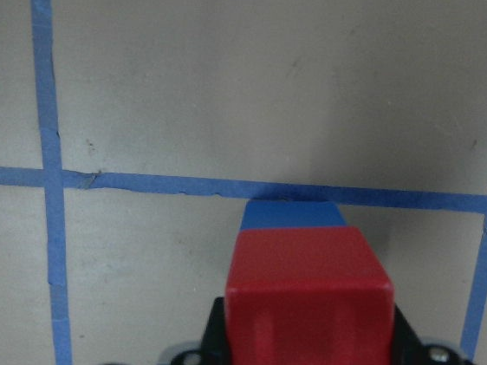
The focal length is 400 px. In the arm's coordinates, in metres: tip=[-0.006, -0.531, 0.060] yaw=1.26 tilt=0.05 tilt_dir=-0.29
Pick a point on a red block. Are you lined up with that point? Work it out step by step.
Red block: at (309, 297)
Going straight down, the gripper lands at: (301, 317)
Offset right in the picture: about 0.000 m
Offset up in the picture: about 0.026 m
Picture right, in the arm's axes = (cos(yaw), sin(yaw)) = (cos(1.26), sin(1.26)) = (0.306, 0.952)
Picture up, in the arm's axes = (-sin(yaw), cos(yaw)) = (-0.952, 0.306)
Move = offset right * picture right + offset up * picture up = 0.000 * (0.306, 0.952) + 0.026 * (-0.952, 0.306) = (-0.025, 0.008) m
Target = tip + move = (-0.006, -0.531) + (-0.025, 0.008) = (-0.031, -0.523) m
Distance to move = sqrt((-0.025)^2 + 0.008^2) = 0.026 m
Lined up (within 0.02 m)? 0.026 >= 0.02, so no
